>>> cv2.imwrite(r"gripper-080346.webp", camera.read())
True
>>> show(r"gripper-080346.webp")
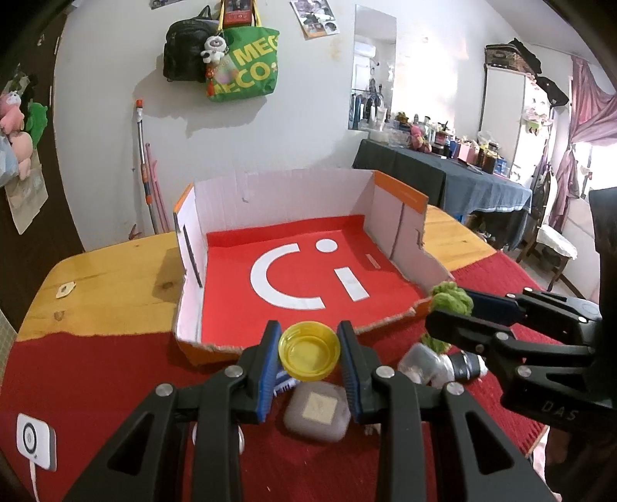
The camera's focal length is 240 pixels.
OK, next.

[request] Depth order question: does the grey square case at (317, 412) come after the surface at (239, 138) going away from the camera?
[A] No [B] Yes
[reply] [A] No
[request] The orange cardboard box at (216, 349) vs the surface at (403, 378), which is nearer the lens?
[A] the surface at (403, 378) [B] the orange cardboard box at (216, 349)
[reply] [A] the surface at (403, 378)
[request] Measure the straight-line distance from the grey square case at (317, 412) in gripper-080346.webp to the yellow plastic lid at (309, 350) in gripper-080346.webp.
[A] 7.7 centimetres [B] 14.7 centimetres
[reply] [A] 7.7 centimetres
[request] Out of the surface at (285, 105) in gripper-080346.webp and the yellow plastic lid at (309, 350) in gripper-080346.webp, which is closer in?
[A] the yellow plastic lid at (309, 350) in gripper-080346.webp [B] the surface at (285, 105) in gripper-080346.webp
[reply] [A] the yellow plastic lid at (309, 350) in gripper-080346.webp
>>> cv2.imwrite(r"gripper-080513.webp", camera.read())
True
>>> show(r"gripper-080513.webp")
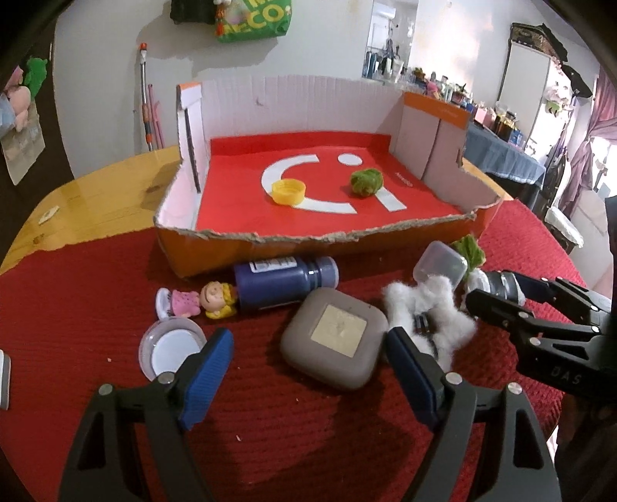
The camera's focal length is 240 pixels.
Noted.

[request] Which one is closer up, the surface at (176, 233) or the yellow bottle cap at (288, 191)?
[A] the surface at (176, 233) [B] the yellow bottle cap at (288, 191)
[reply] [A] the surface at (176, 233)
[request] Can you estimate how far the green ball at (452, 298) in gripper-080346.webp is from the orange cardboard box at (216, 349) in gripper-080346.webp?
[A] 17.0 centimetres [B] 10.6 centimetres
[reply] [A] 17.0 centimetres
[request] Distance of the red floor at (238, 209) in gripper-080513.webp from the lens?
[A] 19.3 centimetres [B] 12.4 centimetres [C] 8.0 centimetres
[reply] [A] 19.3 centimetres
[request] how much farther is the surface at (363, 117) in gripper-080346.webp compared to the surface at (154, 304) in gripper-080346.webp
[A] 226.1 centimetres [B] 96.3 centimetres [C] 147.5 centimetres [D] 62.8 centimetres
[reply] [B] 96.3 centimetres
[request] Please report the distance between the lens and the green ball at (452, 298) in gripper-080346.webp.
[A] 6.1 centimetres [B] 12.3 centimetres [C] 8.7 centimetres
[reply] [B] 12.3 centimetres
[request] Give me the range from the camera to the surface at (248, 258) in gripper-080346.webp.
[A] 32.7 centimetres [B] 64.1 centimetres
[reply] [A] 32.7 centimetres
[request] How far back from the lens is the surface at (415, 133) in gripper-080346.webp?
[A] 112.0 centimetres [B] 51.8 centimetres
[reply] [A] 112.0 centimetres
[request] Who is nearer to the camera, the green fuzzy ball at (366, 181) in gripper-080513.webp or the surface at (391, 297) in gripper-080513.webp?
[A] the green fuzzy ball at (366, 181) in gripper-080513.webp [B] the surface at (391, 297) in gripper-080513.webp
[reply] [B] the surface at (391, 297) in gripper-080513.webp
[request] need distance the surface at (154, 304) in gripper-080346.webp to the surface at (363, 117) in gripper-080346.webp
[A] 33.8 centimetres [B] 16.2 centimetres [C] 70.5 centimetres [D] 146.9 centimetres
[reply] [D] 146.9 centimetres
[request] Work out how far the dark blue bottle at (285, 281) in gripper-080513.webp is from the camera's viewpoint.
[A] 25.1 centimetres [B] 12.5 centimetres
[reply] [B] 12.5 centimetres
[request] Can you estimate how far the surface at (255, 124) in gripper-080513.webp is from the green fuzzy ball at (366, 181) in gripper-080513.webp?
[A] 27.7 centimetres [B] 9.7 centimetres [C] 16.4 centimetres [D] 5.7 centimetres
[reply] [C] 16.4 centimetres
